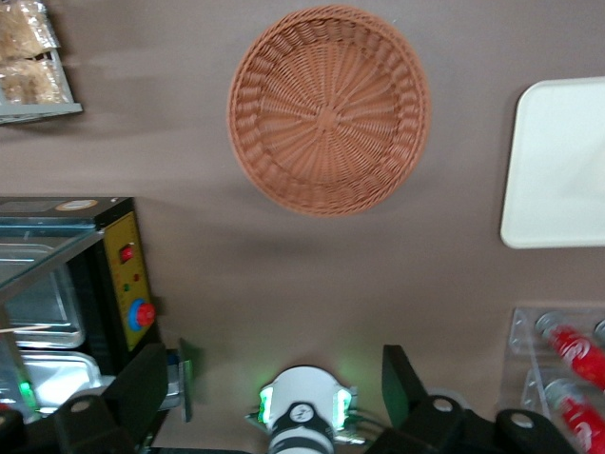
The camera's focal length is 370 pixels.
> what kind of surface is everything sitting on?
plain greyish-brown tabletop
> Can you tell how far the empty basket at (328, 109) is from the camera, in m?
~0.577m
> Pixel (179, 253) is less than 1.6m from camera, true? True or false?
true
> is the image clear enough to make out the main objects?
Yes, the main objects are easy to make out, though the image is a bit soft.
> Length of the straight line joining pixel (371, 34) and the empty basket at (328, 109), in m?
~0.121m
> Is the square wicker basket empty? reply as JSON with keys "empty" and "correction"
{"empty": true, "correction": "the wicker basket is round, not square"}
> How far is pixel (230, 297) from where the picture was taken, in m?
~0.717m
